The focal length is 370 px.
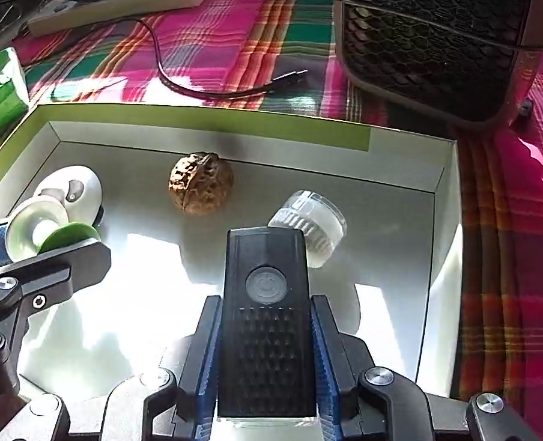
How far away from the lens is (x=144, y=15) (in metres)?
0.328

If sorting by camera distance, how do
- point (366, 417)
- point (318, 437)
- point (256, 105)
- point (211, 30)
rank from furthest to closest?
point (211, 30)
point (256, 105)
point (318, 437)
point (366, 417)

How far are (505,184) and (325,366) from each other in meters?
0.147

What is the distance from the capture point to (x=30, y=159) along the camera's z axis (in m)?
0.197

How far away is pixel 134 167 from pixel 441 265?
0.162 metres

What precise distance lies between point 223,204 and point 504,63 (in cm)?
15.1

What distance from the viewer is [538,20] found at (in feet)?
0.370

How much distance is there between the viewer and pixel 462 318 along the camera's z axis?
13.2cm

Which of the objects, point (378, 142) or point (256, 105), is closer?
point (378, 142)

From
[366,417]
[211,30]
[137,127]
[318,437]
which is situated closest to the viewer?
[366,417]

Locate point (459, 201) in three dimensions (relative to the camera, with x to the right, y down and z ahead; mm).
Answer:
(67, -6, 119)

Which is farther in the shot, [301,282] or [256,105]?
[256,105]

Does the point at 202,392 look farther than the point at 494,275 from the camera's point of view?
No

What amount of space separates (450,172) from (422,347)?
7.0cm

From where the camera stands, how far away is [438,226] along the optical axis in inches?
5.71

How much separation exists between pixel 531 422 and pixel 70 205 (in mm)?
227

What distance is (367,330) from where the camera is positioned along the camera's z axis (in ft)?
0.437

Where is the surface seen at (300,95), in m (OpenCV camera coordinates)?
(0.018, -0.076, 0.217)

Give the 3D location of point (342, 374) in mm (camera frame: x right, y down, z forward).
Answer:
(17, 36, 81)

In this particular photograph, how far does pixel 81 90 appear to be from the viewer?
255 mm

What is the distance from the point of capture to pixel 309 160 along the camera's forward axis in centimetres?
17.2

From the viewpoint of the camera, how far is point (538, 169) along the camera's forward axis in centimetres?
16.9

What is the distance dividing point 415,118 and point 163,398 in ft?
0.614
